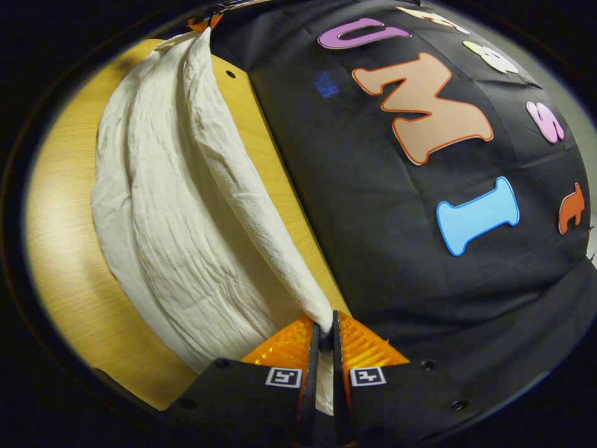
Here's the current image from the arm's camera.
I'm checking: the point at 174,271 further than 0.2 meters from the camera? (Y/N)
N
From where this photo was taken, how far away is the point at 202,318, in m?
I'd estimate 0.119 meters.
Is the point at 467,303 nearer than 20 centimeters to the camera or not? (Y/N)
N
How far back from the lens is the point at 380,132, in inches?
About 17.2 inches.
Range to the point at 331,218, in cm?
Maybe 53.0 centimeters.
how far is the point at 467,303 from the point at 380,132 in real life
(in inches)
~25.8 inches
